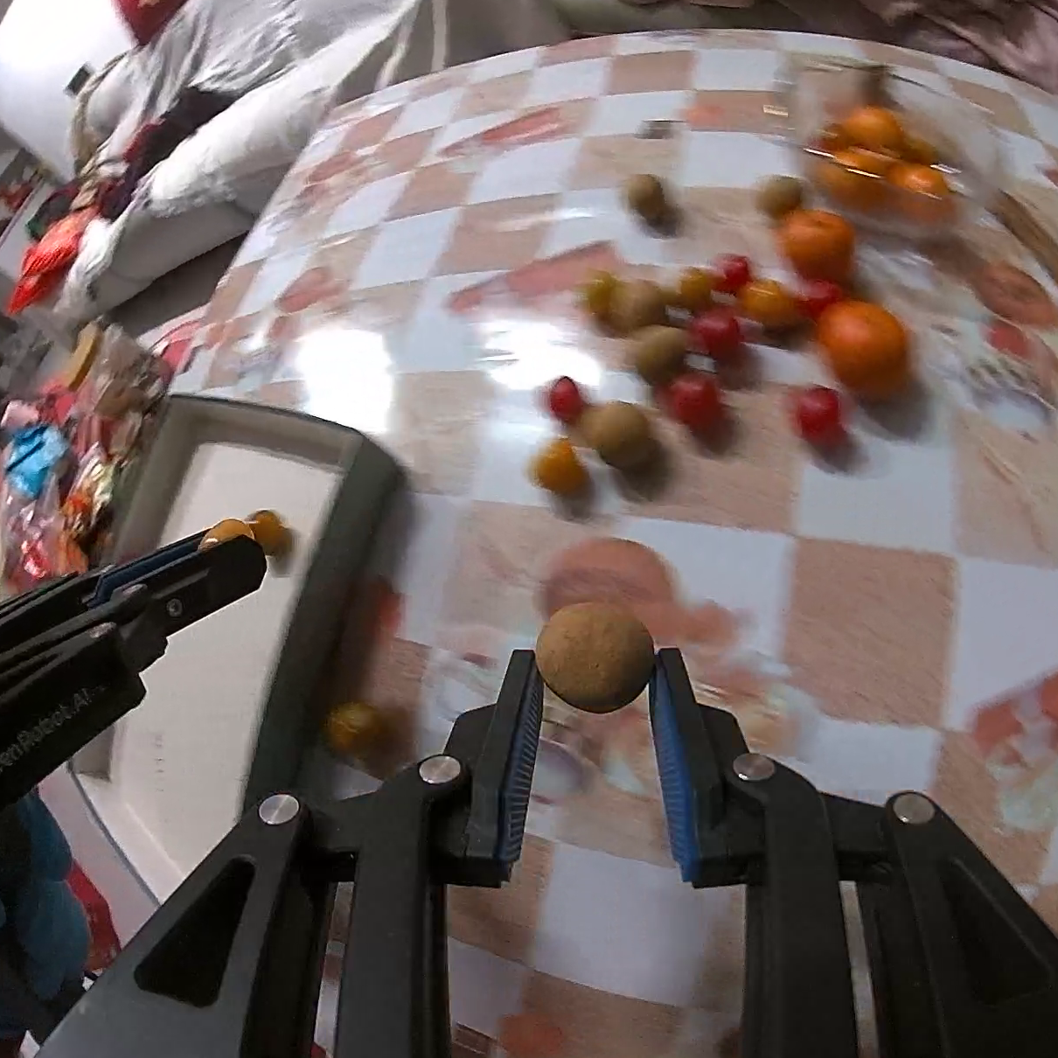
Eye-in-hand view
In camera coordinates, the brown round fruit @ (x=594, y=652) has a depth of 10.5 centimeters.
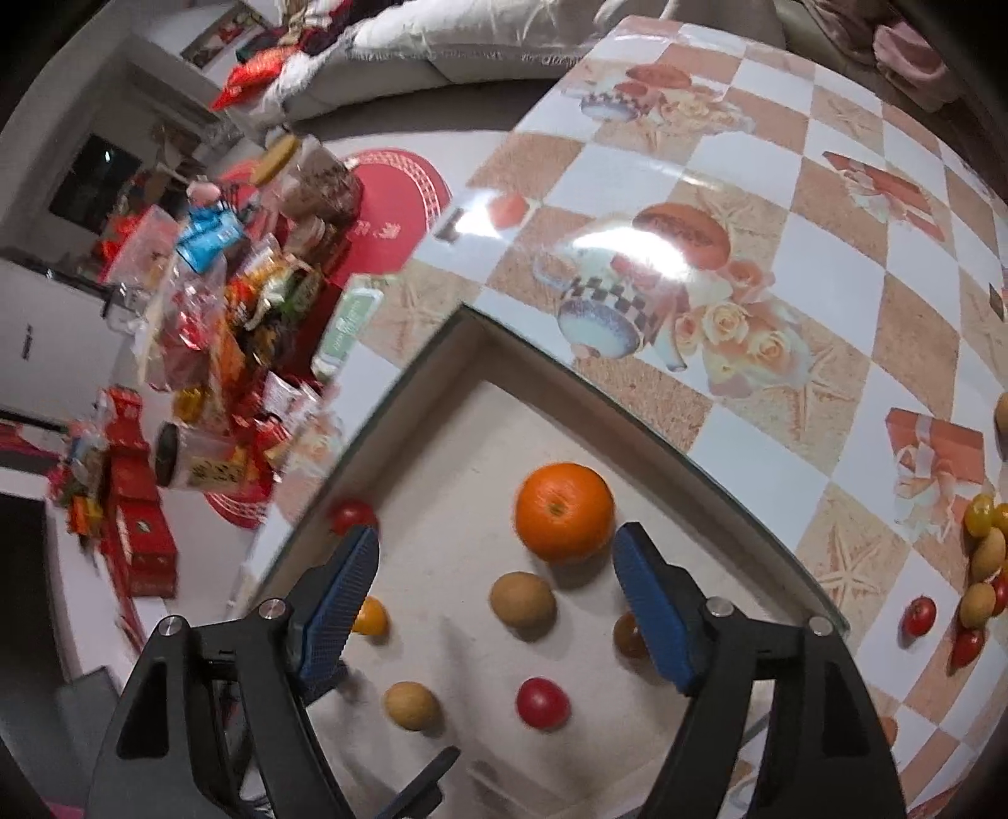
In camera coordinates, the large orange @ (x=565, y=510) has a depth of 12.9 centimeters.
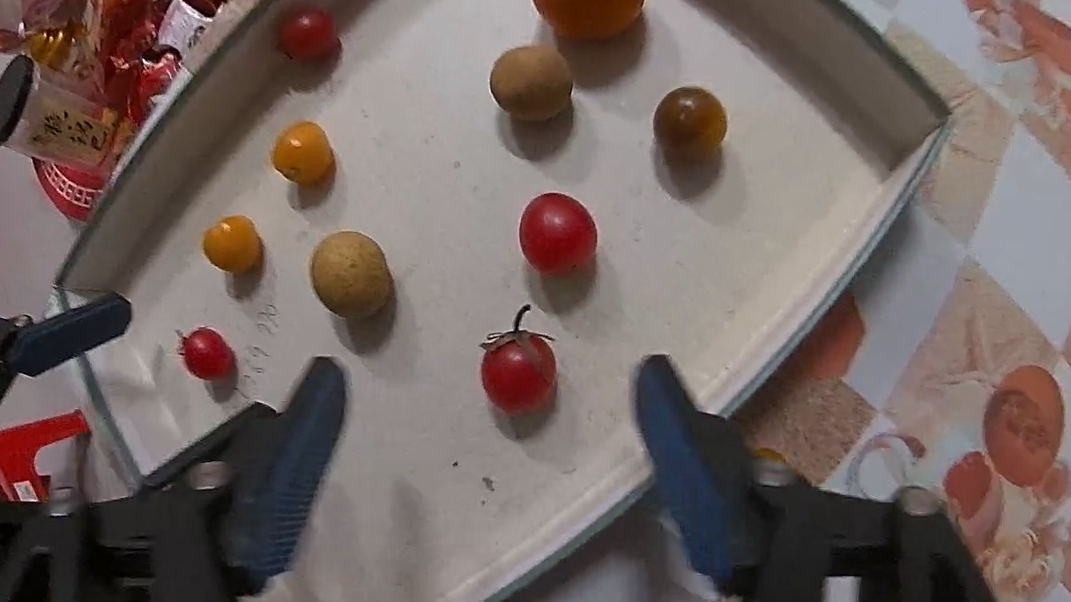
In camera coordinates, the darker red tomato @ (x=557, y=230) has a depth of 14.9 centimeters.
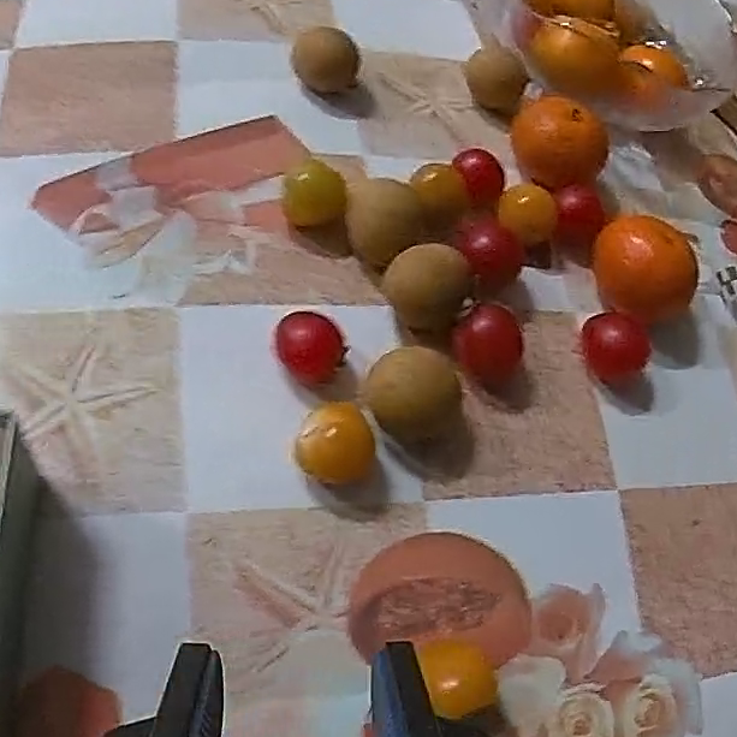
In camera coordinates, the yellow cherry tomato @ (x=338, y=441) has a depth of 18.9 centimeters.
